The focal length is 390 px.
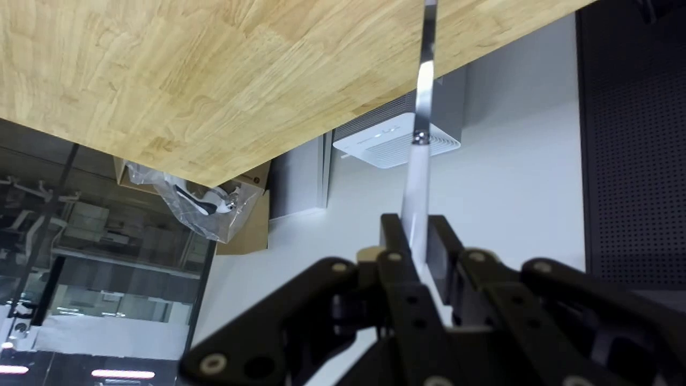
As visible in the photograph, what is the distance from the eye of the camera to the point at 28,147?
3663mm

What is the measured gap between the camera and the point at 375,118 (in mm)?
1091

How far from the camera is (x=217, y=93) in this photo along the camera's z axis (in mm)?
664

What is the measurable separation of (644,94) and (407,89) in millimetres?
590

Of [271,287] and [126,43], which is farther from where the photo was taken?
[271,287]

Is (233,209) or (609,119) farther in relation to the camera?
(233,209)

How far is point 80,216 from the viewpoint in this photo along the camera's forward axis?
4.57m

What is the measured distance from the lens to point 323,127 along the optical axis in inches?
28.32

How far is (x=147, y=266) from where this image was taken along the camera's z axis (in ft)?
15.74

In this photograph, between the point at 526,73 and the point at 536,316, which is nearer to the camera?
the point at 536,316

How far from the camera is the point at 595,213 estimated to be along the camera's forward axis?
83.8 centimetres

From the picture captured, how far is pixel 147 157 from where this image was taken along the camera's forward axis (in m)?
1.02

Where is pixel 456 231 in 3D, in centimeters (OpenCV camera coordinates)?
(31.9, 10.4, 112.0)

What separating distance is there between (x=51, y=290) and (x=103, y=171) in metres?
2.71

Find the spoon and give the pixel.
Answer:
(417, 176)

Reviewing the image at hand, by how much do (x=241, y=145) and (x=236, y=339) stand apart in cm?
80.1

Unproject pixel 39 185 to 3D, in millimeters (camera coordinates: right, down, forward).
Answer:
(-3486, -111, 4489)

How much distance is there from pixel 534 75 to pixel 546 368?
45.28 inches
